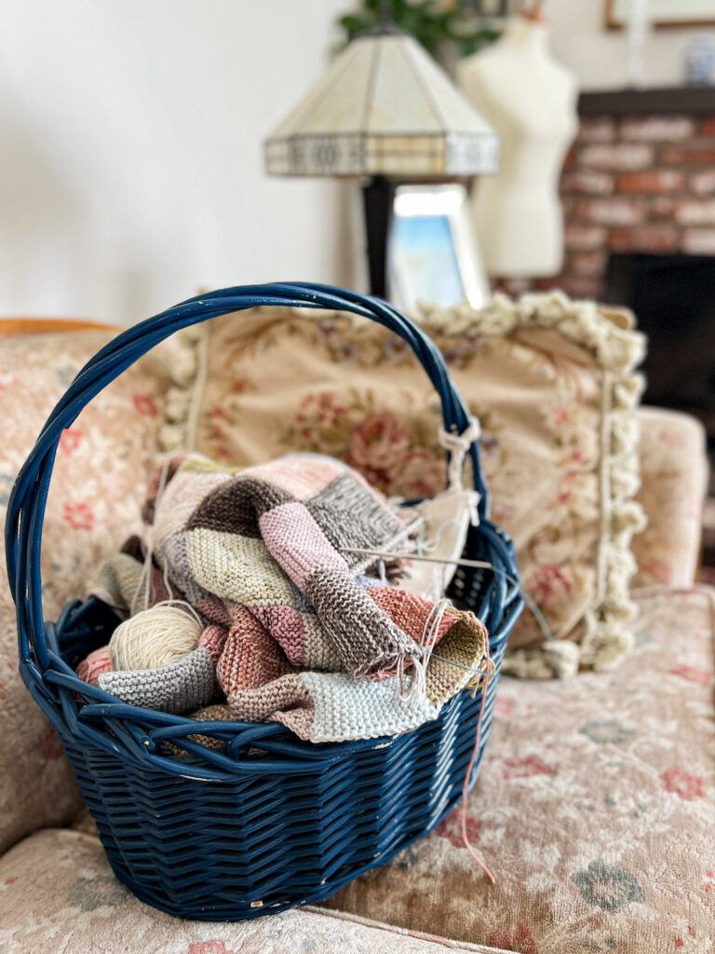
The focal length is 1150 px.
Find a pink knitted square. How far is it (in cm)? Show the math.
Location: (299, 543)
Endpoints: (268, 511), (345, 571)
Apparent size = sqrt((345 - 268)**2 + (571 - 511)**2) = 98 px
Real size ~ 8.3 cm
Depth = focal length * real size / apparent size = 1150 * 8.3 / 98 = 97.4 cm
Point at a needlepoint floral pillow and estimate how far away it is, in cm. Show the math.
Location: (395, 442)
Endpoints: (193, 328), (639, 511)
Apparent size = sqrt((639 - 193)**2 + (511 - 328)**2) = 482 px
Real size ~ 52.7 cm
Depth = focal length * real size / apparent size = 1150 * 52.7 / 482 = 125.7 cm
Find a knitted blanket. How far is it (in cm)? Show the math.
Location: (285, 601)
Endpoints: (145, 529), (457, 689)
Apparent size = sqrt((457 - 145)**2 + (689 - 529)**2) = 351 px
Real size ~ 28.8 cm
Depth = focal length * real size / apparent size = 1150 * 28.8 / 351 = 94.4 cm
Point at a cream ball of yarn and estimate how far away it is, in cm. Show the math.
Location: (155, 638)
Endpoints: (110, 653), (199, 622)
Apparent size = sqrt((199 - 110)**2 + (653 - 622)**2) = 94 px
Real size ~ 7.9 cm
Depth = focal length * real size / apparent size = 1150 * 7.9 / 94 = 96.6 cm
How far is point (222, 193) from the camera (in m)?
1.838
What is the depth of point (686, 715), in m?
1.147
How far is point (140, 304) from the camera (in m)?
1.611
